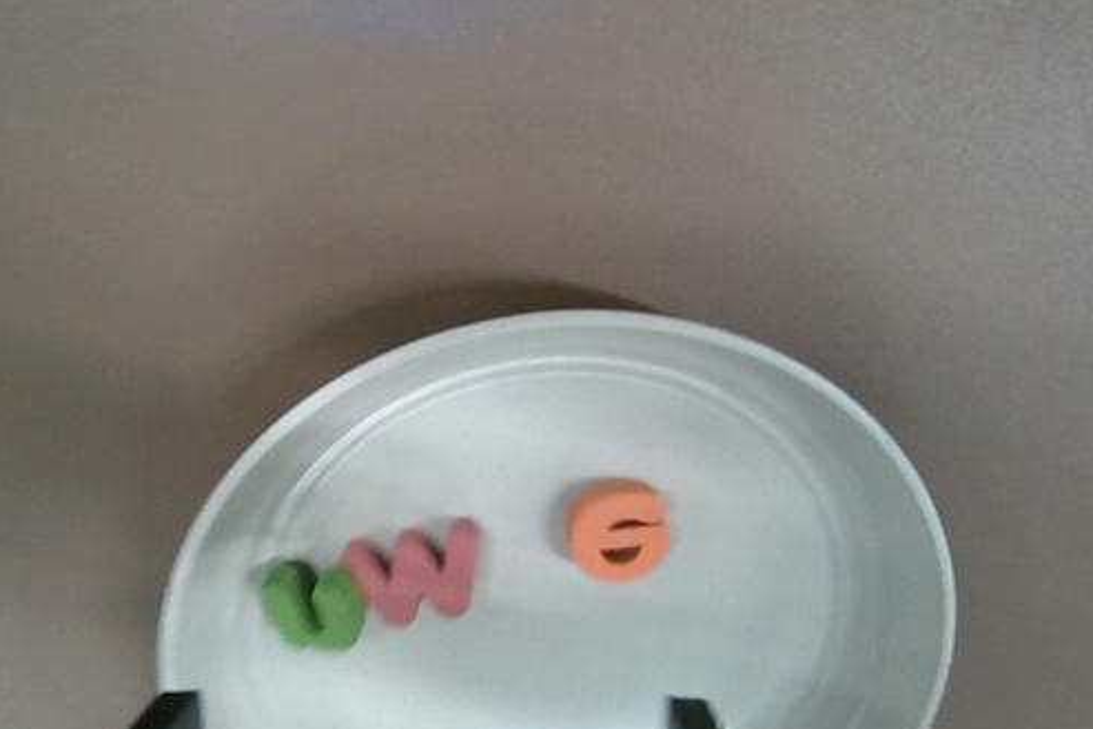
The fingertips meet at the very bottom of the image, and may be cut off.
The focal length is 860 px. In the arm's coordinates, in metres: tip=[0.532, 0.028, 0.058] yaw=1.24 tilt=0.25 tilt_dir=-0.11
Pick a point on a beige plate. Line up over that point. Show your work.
Beige plate: at (759, 628)
Spot straight below the gripper: (439, 564)
Gap right in the image ≈ 0.088 m
Gap up in the image ≈ -0.027 m
Image right, in the arm's axes = (cos(yaw), sin(yaw)) = (cos(1.24), sin(1.24)) = (0.325, 0.946)
Image up, in the arm's axes = (-sin(yaw), cos(yaw)) = (-0.946, 0.325)
Move = gap right * image right + gap up * image up = 0.088 * (0.325, 0.946) + (-0.027) * (-0.946, 0.325) = (0.054, 0.074) m
Goal = tip + move = (0.532, 0.028) + (0.054, 0.074) = (0.586, 0.102) m
Distance to move = sqrt(0.054^2 + 0.074^2) = 0.092 m
Already lined up (within 0.02 m)? 0.092 >= 0.02, so no
